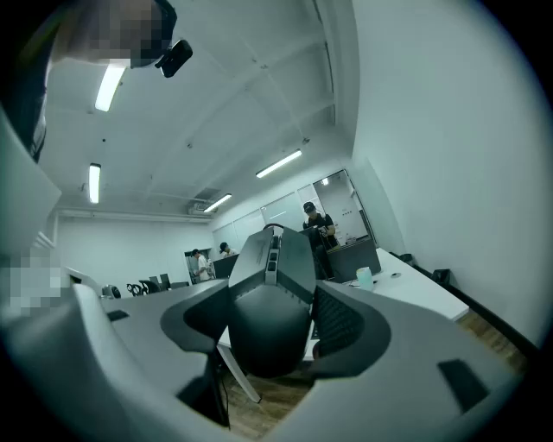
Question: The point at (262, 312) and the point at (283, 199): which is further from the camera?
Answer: The point at (283, 199) is further away.

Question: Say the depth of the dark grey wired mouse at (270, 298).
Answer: The camera is 0.09 meters from the dark grey wired mouse at (270, 298).

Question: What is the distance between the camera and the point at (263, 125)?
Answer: About 2.37 meters from the camera.

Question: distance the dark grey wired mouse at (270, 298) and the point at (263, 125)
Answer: 3.06 meters or so.

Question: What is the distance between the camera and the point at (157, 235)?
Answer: 3.29 meters from the camera.

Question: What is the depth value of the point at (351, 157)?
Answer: Around 2.70 meters.

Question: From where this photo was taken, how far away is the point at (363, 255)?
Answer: Approximately 0.75 meters.

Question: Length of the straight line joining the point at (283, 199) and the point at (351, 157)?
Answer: They're about 2.02 meters apart.

